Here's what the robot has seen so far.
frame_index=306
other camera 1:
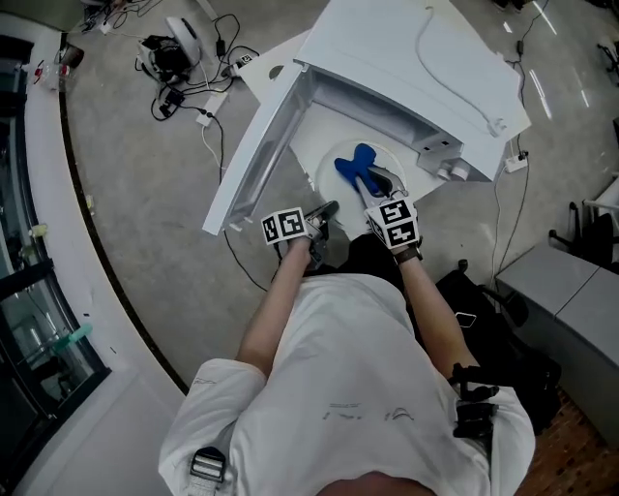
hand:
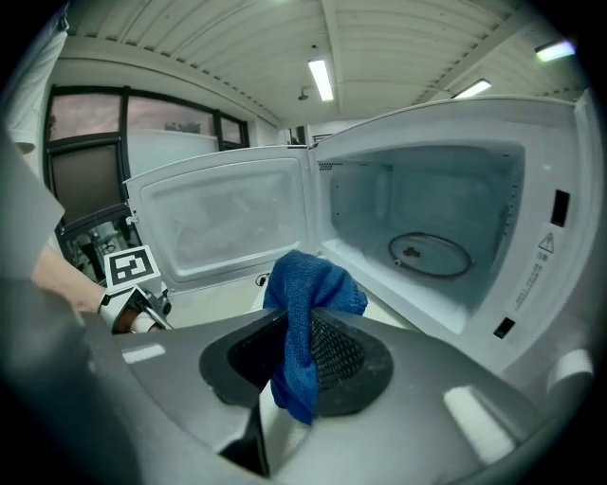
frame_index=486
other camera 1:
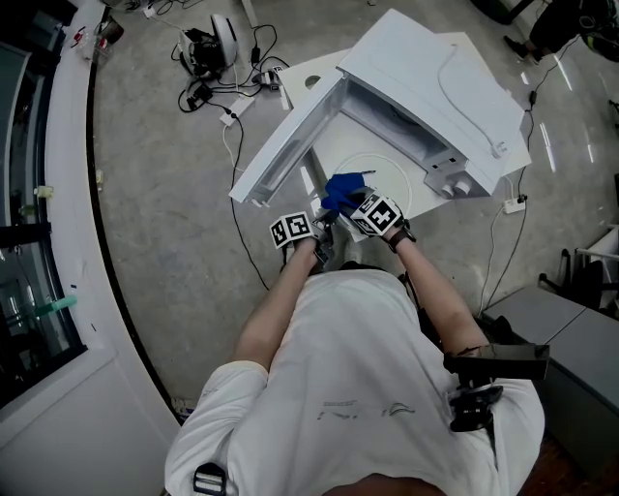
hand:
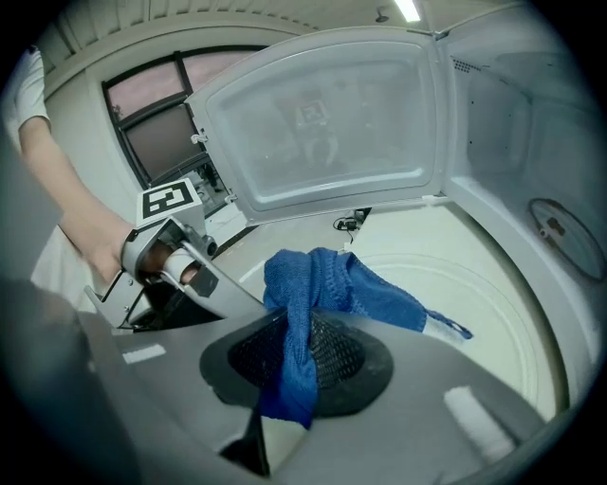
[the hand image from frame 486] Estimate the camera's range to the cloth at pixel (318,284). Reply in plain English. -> Roughly 10.4 cm.
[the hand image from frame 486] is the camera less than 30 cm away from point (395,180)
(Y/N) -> Y
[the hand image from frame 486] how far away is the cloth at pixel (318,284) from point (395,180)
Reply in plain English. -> 18.1 cm or so.
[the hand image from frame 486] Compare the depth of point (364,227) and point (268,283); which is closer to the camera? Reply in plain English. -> The closer one is point (268,283).
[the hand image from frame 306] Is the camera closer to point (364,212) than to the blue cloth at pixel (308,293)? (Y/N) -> N
